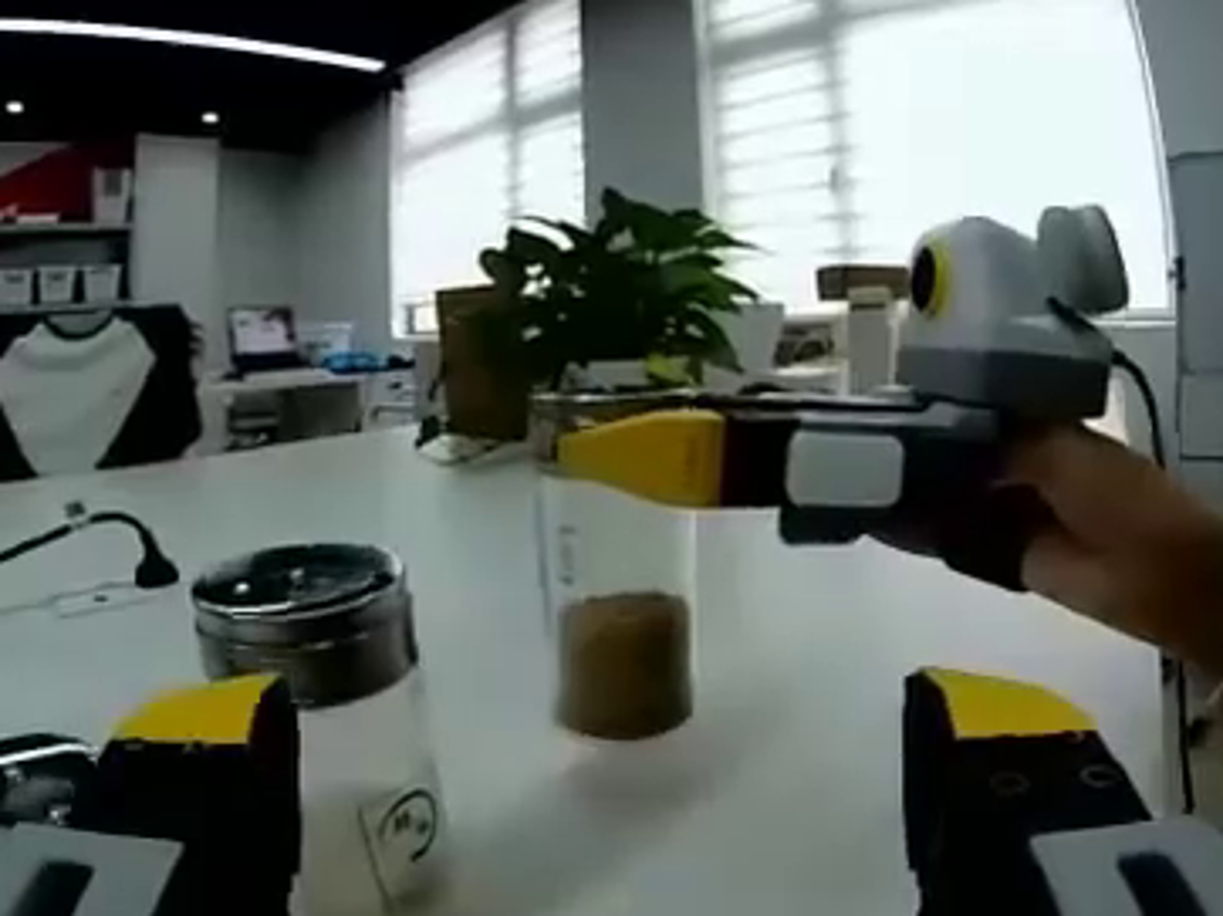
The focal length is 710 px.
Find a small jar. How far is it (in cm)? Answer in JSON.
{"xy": [619, 556], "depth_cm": 21.3}
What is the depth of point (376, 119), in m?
4.350
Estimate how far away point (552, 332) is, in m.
0.977
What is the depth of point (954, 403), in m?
0.210
